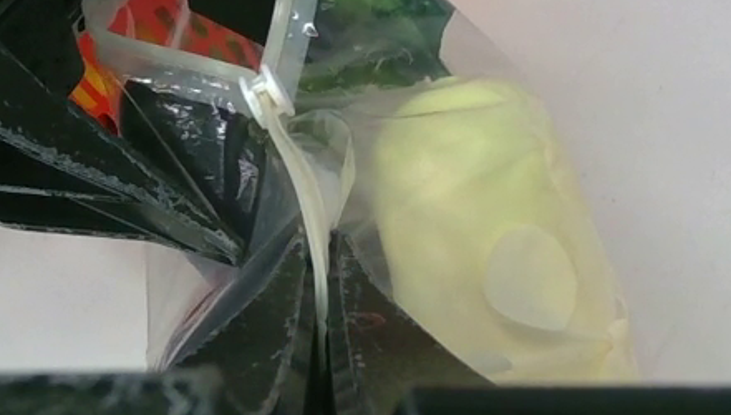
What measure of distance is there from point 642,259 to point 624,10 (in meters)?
0.188

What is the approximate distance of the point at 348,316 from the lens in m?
0.100

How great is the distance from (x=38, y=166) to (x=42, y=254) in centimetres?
35.8

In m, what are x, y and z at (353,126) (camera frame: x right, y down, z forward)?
(-0.003, -0.021, 0.187)

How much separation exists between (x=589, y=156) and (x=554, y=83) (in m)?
0.063

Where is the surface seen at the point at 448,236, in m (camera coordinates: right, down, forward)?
(0.020, 0.007, 0.178)

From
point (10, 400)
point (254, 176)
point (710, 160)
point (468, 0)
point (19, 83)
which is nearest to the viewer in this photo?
point (10, 400)

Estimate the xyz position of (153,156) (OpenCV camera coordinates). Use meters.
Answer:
(-0.058, -0.014, 0.192)

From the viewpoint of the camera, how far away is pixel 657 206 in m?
0.387

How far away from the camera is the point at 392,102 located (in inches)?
7.74

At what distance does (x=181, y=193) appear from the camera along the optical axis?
7.33 inches

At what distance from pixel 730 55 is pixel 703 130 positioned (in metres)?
0.060

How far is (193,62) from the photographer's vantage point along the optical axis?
18.7cm

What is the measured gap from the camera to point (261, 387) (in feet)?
0.244

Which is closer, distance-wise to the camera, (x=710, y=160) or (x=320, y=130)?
(x=320, y=130)

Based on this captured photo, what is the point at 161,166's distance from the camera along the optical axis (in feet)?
0.658

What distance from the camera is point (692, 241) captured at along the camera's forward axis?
37.0 cm

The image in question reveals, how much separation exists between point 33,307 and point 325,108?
0.377 meters

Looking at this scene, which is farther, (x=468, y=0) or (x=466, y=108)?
(x=468, y=0)

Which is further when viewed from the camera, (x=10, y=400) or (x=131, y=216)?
(x=131, y=216)

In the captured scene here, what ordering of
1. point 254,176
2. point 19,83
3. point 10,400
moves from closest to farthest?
point 10,400 → point 19,83 → point 254,176

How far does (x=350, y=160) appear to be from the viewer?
0.580 feet

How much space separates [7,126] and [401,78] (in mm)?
104
